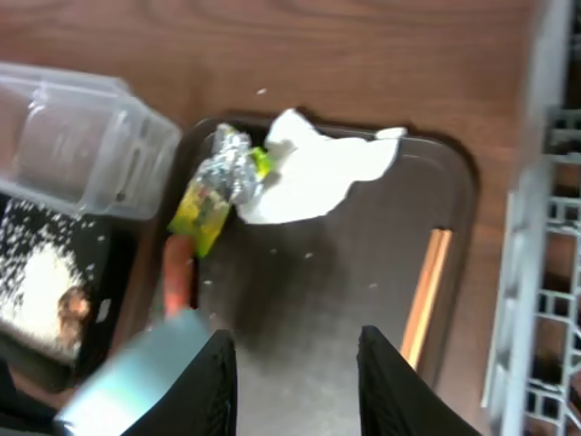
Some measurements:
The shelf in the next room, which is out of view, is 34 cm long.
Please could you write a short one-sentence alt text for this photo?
A gripper reaches over a dark tray holding crumpled white paper and other items on a wooden surface.

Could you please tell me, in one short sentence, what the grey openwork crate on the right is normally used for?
It is normally used for holding, storing or carrying things.

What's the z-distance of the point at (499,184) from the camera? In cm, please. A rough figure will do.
Maybe 30 cm.

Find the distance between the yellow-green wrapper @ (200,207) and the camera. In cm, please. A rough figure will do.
40 cm.

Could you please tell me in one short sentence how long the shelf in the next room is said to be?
The shelf in the next room is said to be 34 cm long.

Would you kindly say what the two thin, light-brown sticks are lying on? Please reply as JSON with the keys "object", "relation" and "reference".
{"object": "two thin light-brown sticks", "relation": "on", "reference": "dark tray"}

